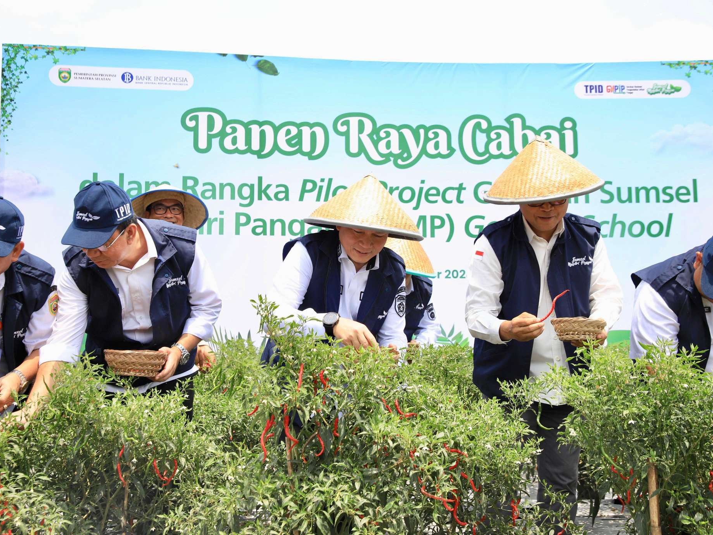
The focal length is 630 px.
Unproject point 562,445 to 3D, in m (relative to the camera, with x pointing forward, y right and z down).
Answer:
(2.56, 0.84, 0.72)

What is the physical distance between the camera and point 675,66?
5885mm

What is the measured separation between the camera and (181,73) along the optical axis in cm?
570

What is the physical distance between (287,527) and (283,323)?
588 mm

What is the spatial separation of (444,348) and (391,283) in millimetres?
1450

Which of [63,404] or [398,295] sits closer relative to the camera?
[63,404]

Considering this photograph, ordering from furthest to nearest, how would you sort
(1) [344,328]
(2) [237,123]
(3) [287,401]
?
(2) [237,123] → (1) [344,328] → (3) [287,401]

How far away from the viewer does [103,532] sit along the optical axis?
6.59ft

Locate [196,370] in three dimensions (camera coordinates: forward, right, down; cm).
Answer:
(283, -72, 46)

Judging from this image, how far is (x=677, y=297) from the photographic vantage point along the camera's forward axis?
8.47 feet

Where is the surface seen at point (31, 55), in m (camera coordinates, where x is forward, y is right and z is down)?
(5.47, -2.80, -1.83)

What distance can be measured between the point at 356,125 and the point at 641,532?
4.62 m

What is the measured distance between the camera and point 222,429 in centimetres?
262

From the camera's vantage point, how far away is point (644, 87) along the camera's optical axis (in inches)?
232

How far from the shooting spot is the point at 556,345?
2756 millimetres

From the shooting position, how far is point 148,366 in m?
2.36

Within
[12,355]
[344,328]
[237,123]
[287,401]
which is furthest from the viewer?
[237,123]

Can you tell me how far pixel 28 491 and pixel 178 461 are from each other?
0.44 metres

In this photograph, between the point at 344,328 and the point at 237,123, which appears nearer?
the point at 344,328

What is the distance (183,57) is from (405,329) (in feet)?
10.7

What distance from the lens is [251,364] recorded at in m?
1.76

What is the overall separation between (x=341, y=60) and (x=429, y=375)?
355 cm

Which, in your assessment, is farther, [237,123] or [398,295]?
[237,123]
